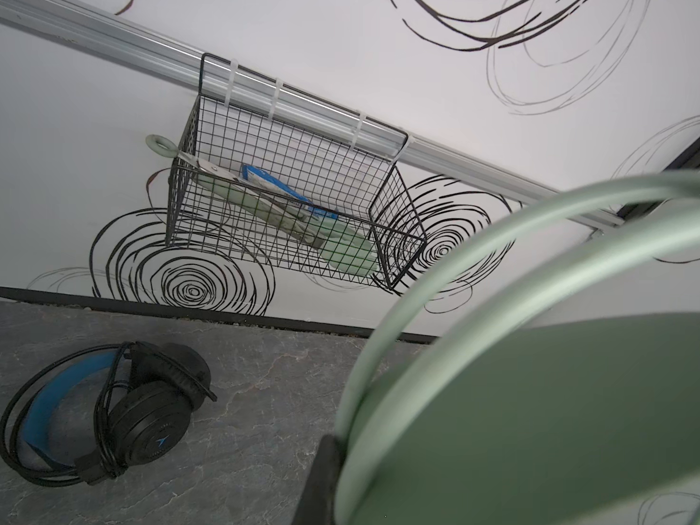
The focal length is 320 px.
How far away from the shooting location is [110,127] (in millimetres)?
412

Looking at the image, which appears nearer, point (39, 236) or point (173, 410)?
point (173, 410)

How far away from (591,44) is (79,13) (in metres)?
0.596

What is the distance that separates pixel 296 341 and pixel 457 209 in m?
0.401

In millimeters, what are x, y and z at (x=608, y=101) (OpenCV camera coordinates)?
(390, -227, 485)

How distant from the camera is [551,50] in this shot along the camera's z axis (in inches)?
16.66

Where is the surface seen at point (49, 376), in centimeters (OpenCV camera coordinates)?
(-43.3, 15.4, 45.2)

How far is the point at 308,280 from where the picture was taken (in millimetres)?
655

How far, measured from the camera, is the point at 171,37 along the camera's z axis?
0.353 meters

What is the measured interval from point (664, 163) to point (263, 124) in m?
0.707

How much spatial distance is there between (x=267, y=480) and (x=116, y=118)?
0.515 metres

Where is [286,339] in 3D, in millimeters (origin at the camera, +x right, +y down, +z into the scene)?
(-131, 148, 652)

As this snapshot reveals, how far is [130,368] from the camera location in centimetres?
49.0

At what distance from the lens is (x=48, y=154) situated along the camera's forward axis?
42.2 centimetres

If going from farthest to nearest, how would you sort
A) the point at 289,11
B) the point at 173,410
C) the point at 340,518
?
1. the point at 173,410
2. the point at 289,11
3. the point at 340,518

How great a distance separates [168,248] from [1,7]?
32.5 cm

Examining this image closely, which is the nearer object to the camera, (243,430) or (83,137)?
(83,137)

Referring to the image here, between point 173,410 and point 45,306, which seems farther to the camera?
point 45,306

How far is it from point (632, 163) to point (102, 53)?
81.4 cm

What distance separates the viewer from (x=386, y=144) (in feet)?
1.436

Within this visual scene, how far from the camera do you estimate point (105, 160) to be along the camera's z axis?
43.9cm

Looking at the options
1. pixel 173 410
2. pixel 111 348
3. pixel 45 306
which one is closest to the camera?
pixel 173 410

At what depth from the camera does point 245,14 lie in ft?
1.149
